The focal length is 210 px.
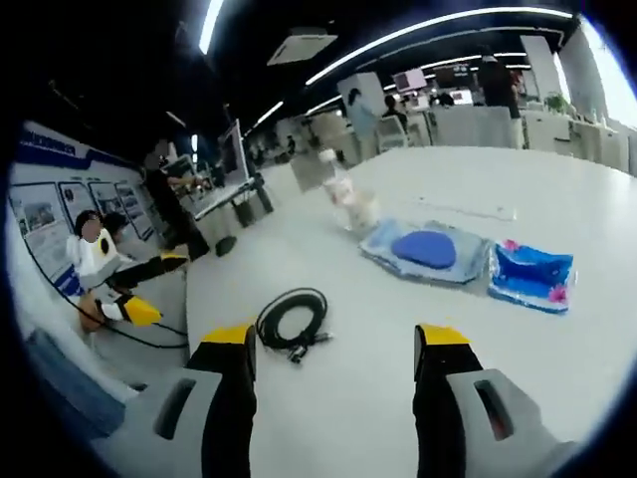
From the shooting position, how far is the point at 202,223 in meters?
1.816

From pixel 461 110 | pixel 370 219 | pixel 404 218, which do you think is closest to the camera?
pixel 370 219

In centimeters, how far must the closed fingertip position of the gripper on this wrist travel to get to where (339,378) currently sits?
11.7

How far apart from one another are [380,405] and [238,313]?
0.285 m

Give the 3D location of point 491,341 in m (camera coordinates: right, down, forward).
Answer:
(0.170, 0.115, 0.152)

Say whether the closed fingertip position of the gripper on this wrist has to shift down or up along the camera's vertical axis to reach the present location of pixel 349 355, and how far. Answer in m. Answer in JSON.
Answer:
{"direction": "down", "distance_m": 0.084}

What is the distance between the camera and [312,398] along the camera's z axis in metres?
0.171

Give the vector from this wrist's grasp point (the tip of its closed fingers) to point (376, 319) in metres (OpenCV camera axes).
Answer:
(0.047, 0.052, 0.115)

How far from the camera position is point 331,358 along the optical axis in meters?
0.213

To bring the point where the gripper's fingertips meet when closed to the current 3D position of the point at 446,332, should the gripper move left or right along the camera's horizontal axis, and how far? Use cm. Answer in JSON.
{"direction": "right", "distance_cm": 4.7}

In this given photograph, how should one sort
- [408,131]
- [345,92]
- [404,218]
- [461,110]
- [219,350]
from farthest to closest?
[345,92]
[408,131]
[461,110]
[404,218]
[219,350]

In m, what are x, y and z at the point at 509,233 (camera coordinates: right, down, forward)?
(0.305, 0.002, 0.263)

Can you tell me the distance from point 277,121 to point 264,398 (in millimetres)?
5759

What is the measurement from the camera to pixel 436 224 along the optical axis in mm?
339

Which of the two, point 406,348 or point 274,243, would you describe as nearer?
point 406,348

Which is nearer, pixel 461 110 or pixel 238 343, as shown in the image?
pixel 238 343

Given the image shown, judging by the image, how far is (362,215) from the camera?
0.375 m

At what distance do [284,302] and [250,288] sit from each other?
0.372 ft

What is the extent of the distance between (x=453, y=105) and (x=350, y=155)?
115.28 inches

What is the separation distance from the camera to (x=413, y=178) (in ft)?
2.002

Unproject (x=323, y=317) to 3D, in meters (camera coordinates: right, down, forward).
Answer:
(-0.008, 0.110, 0.260)

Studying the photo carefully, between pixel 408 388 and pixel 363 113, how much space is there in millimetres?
3858

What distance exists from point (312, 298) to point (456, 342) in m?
0.252

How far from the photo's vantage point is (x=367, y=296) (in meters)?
0.283

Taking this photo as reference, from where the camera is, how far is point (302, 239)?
505mm

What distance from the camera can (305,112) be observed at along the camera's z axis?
4.754m
